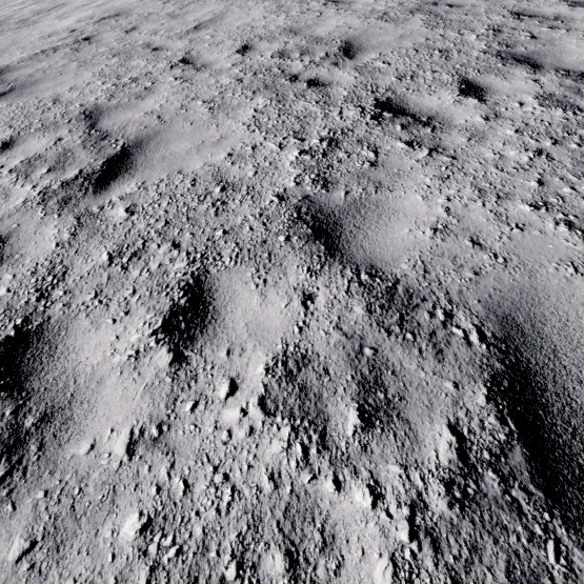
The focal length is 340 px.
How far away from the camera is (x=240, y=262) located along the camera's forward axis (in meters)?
2.43

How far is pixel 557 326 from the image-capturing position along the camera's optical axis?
5.87 ft

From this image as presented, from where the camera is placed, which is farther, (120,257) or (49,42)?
(49,42)

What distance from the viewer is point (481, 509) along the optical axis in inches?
53.0

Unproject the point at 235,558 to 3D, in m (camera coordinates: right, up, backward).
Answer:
(-0.22, -1.03, -1.37)

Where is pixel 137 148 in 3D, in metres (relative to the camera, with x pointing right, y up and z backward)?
(-1.74, 1.62, -3.81)

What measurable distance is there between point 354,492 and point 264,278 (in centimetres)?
135

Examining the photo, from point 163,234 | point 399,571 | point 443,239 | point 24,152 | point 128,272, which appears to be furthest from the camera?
point 24,152

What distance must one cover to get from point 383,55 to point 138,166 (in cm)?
397

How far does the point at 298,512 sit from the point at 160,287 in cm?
162

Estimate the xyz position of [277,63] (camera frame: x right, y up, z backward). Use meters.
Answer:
(-0.23, 3.64, -5.20)

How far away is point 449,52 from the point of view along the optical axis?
183 inches

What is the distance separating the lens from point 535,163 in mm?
2756

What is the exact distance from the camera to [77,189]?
3371mm

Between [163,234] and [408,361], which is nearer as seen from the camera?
[408,361]

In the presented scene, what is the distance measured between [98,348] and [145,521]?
1.03 meters

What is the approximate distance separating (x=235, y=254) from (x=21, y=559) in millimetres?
1838

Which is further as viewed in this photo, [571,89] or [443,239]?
[571,89]

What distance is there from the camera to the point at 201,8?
27.7ft

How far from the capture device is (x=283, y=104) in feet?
13.6

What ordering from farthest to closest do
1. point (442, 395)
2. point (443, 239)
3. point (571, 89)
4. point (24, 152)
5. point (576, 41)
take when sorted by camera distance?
point (576, 41) → point (24, 152) → point (571, 89) → point (443, 239) → point (442, 395)

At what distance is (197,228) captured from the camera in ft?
8.99

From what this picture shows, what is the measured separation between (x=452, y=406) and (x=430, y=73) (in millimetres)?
4458
